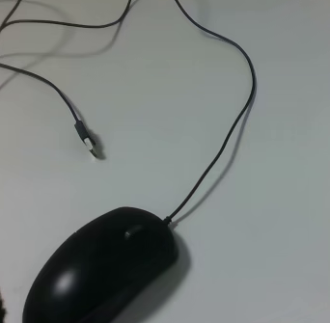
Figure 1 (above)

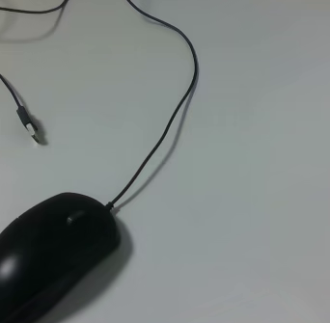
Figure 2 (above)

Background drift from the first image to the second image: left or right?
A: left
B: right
A

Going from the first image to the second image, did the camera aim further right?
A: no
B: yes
B

